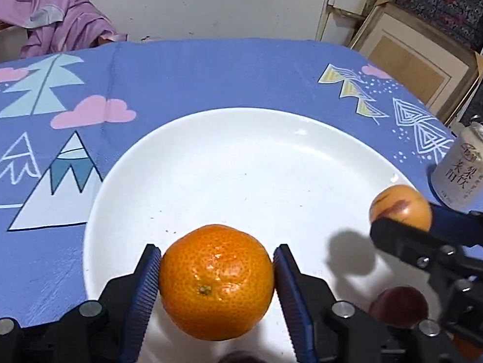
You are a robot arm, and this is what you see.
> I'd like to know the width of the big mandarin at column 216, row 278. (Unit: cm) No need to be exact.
approximately 4 centimetres
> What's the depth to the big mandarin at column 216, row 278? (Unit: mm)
approximately 99 millimetres
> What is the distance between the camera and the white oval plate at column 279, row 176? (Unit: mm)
approximately 242 millimetres
